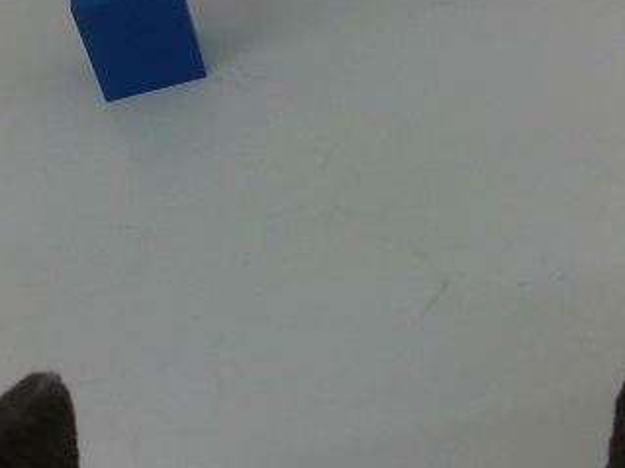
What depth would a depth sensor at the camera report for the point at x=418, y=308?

Approximately 29.8 cm.

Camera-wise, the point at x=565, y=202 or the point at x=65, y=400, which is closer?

The point at x=65, y=400.

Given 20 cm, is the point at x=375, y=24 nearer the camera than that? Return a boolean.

False

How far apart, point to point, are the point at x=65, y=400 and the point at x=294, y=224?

Approximately 23.1 cm.

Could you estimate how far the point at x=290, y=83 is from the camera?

Approximately 41.7 cm.

